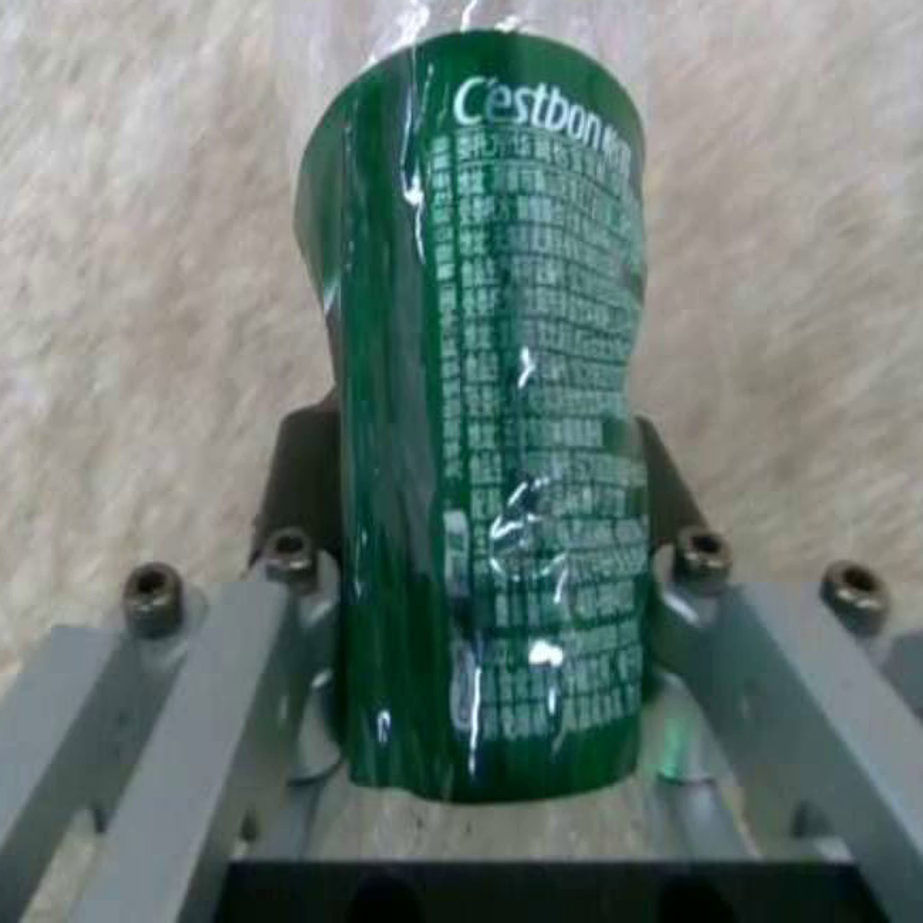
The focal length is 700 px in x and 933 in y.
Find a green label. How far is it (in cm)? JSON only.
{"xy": [493, 440], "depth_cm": 8.7}
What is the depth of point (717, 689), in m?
0.09
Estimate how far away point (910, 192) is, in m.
0.15
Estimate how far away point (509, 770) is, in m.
0.08
